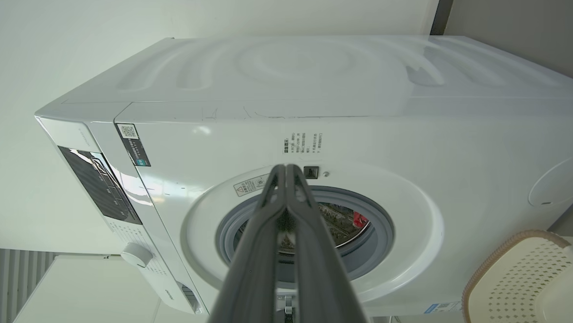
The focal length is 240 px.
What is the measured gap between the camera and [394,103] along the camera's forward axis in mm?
313

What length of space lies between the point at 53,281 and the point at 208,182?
176.6 cm

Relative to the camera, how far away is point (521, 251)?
1.294 feet

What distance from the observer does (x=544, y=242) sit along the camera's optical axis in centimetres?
36.8

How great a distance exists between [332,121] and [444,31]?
0.75 metres

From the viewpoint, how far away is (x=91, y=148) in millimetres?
303

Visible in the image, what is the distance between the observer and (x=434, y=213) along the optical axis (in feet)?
1.28

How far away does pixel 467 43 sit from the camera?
2.064 feet

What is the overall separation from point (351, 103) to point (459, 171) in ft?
0.61

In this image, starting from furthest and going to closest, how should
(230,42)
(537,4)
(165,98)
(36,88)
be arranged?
(36,88), (230,42), (537,4), (165,98)

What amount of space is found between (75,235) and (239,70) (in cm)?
163.4

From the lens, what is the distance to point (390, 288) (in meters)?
0.55

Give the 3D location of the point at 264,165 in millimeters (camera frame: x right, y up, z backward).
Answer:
(-30, -5, -318)

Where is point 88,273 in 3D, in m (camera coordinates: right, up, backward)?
(-1.206, -0.682, -1.382)

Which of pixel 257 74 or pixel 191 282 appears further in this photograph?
pixel 191 282

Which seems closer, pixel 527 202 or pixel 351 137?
pixel 351 137

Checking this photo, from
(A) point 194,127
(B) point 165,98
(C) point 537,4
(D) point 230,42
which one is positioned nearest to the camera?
(A) point 194,127

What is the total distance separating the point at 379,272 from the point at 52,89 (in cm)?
129.6

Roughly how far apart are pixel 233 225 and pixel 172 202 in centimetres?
11.4

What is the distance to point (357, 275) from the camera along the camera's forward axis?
1.793ft

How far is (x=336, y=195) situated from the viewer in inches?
15.05

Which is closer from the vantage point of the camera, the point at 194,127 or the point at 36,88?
the point at 194,127

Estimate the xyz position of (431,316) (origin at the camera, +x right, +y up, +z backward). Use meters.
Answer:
(0.501, -0.538, -0.807)
